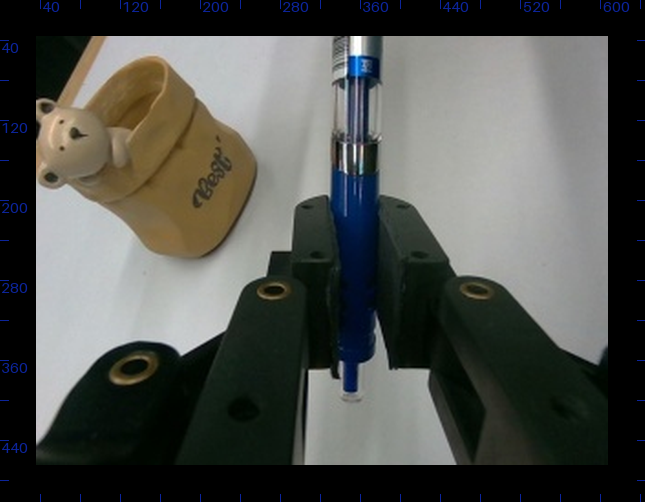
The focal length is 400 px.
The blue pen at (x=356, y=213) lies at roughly 10.4 cm from the camera.
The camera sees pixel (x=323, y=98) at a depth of 24.7 cm.
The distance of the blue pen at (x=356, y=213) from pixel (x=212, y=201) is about 12.8 cm.
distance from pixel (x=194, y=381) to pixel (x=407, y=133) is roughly 17.4 cm
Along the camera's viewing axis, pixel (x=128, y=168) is 17.6 cm out.
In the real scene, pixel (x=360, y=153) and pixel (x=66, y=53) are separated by 277.1 cm, point to point.
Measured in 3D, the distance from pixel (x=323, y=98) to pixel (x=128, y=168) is 12.7 cm.
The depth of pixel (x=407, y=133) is 20.5 cm.
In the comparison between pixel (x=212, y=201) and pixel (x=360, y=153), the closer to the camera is pixel (x=360, y=153).
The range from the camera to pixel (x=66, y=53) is 220.4 cm.
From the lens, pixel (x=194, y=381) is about 6.7 cm away.
